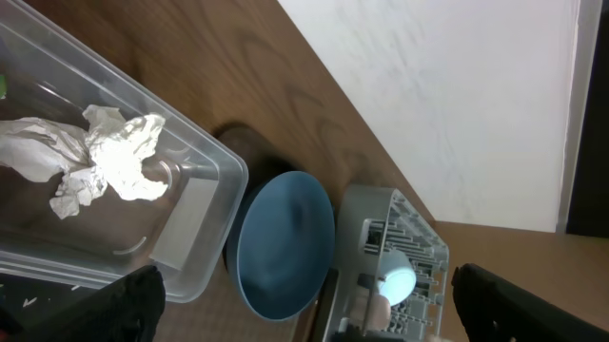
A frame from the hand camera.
Could you estimate how far the light-blue bowl seen at (280, 245) is from the fingertips of the gripper, in cm?
38.9 cm
